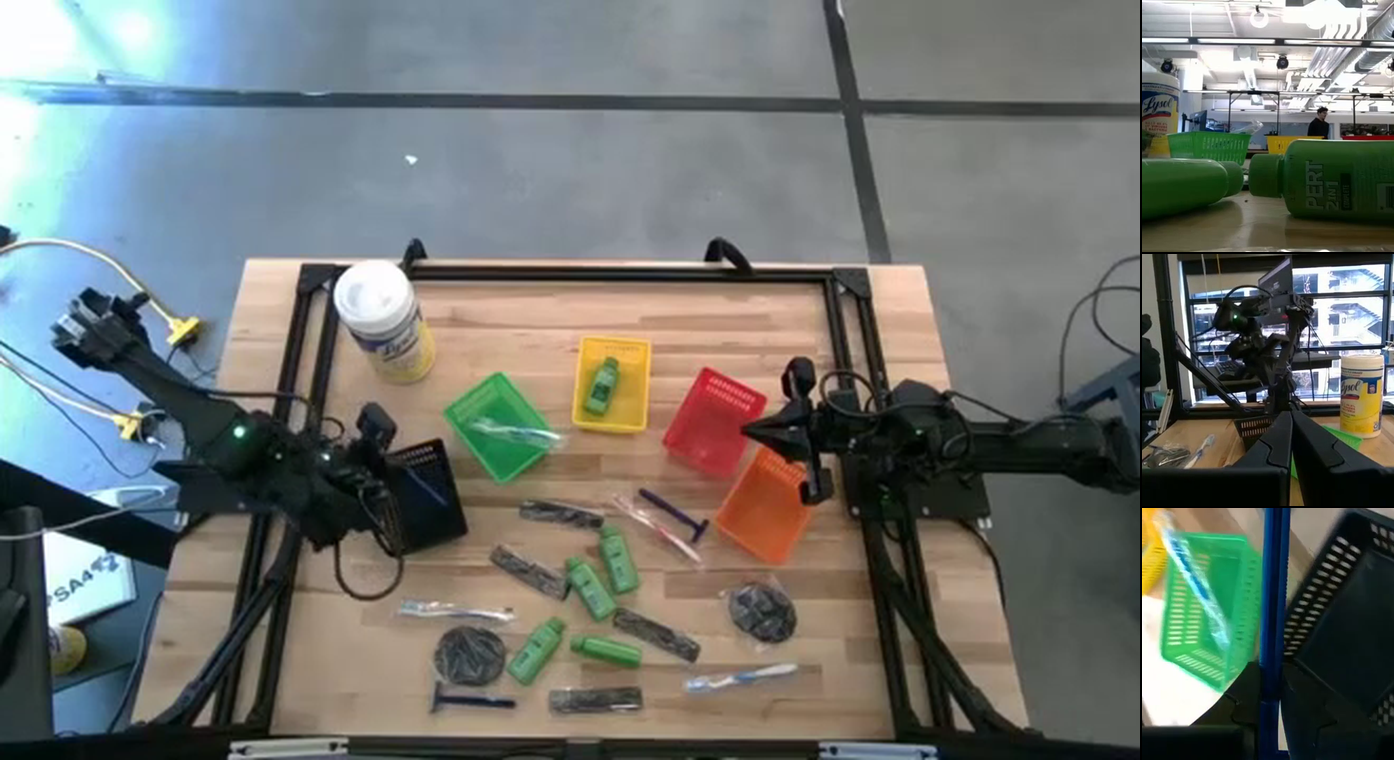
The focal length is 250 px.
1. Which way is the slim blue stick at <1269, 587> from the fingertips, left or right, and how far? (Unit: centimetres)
0.3 to the left
